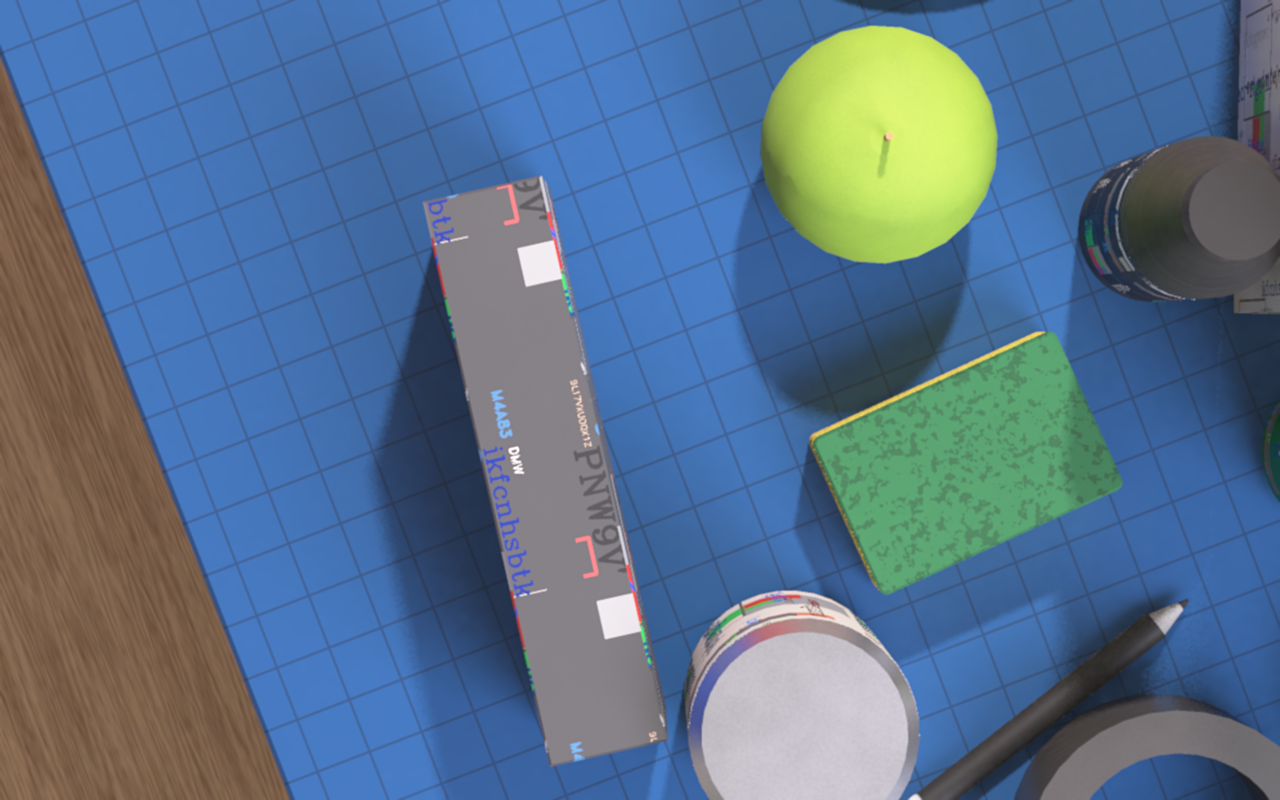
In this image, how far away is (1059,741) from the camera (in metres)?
1.032

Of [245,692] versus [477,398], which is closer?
[477,398]

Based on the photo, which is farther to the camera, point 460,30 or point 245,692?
point 245,692

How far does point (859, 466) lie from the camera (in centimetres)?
101.6

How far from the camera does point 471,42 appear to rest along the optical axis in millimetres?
1044

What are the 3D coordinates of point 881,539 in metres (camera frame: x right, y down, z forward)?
(0.084, 0.048, 1.017)

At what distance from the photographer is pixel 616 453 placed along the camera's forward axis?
3.434ft

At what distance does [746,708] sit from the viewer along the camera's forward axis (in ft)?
3.078

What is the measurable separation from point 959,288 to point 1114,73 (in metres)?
0.094

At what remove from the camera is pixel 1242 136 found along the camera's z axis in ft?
3.395

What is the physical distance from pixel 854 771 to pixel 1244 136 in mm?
272

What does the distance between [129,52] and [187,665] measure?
840 millimetres

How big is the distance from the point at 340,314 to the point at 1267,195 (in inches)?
13.25

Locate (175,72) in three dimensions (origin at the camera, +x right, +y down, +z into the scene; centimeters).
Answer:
(-16.5, -11.6, 104.4)

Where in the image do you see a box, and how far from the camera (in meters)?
[548, 470], 0.957 meters

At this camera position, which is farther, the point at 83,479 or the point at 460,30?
the point at 83,479

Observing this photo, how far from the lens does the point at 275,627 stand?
1048mm

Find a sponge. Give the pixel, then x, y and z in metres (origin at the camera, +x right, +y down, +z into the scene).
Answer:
[965, 461], at (0.113, 0.021, 1.016)

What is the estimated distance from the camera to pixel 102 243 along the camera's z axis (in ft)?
3.430
